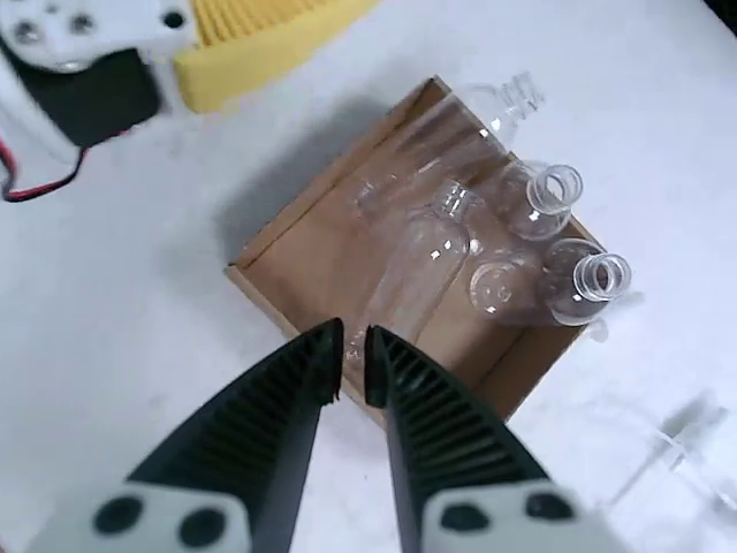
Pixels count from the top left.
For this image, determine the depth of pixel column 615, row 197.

Roughly 0.350 meters.

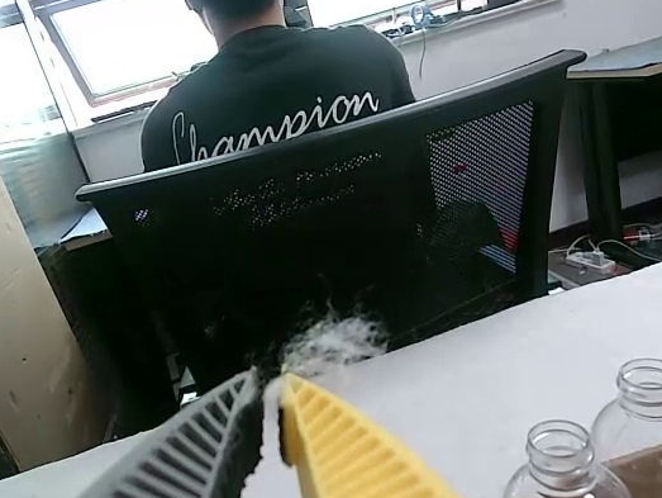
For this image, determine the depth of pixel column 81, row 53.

Roughly 2.064 meters.

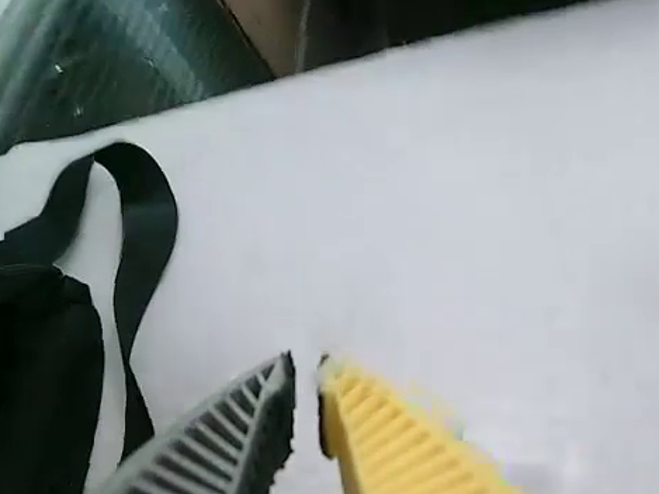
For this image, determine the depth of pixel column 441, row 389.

Roughly 0.306 meters.

